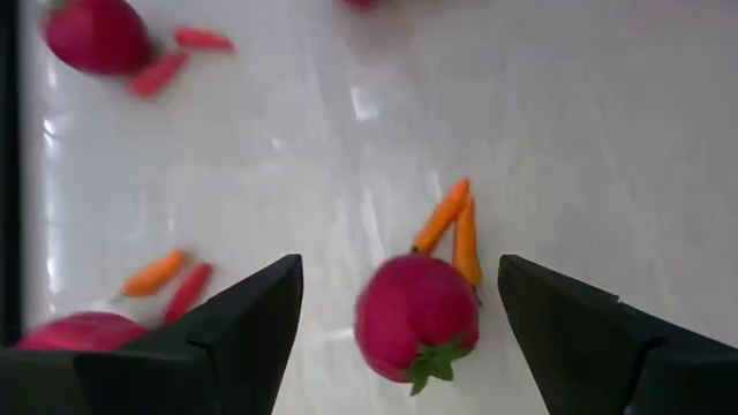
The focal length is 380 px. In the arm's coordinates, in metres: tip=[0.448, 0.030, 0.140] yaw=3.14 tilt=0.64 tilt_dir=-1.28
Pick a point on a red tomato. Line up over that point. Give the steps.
Red tomato: pixel (416, 317)
Where the gripper would land: (427, 288)
Offset right in the image ≈ -0.005 m
Offset up in the image ≈ -0.013 m
Image right, in the arm's axes = (cos(yaw), sin(yaw)) = (cos(3.14), sin(3.14)) = (-1.000, 0.002)
Image up, in the arm's axes = (-sin(yaw), cos(yaw)) = (-0.002, -1.000)
Move = offset right · image right + offset up · image up = -0.005 · (-1.000, 0.002) + (-0.013) · (-0.002, -1.000) = (0.005, 0.013) m
Target = tip + move = (0.448, 0.030) + (0.005, 0.013) = (0.453, 0.043) m
Length of the move = √(0.005² + 0.013²) = 0.014 m
Lined up before the move (within 0.02 m)? 0.014 < 0.02, so yes
